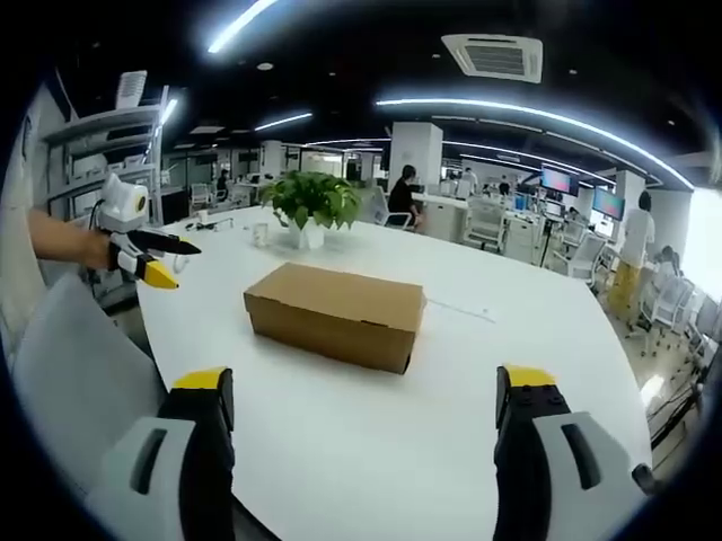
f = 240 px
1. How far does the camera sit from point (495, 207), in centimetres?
270.7 cm
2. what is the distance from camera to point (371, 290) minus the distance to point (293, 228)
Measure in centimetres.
-44.7 cm
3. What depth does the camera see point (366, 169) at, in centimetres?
571.1 cm
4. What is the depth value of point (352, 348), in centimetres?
35.8 cm
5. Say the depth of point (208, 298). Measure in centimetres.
51.2 cm
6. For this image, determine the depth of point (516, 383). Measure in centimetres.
7.7 cm
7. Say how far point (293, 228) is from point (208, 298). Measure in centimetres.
44.4 cm
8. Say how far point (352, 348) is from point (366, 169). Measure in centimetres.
595.4 cm
